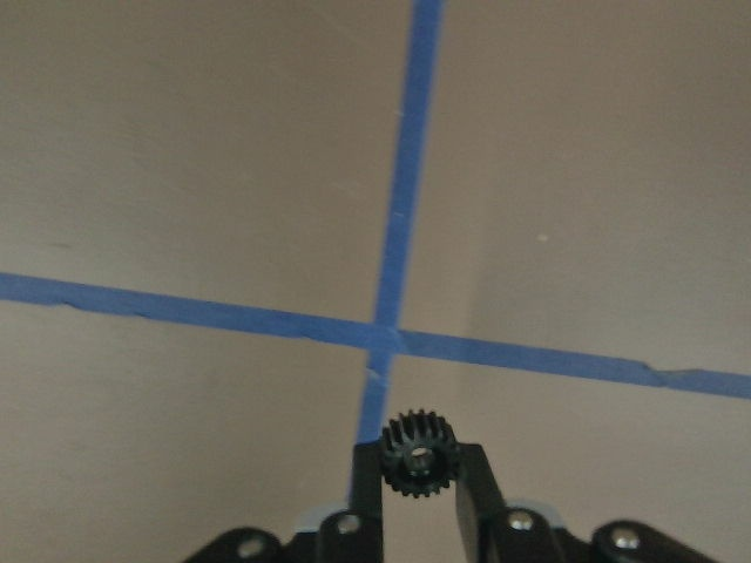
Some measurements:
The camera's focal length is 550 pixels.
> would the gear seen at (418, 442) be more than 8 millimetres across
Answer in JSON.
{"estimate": true}
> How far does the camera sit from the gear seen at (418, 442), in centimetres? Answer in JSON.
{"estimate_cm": 14.0}
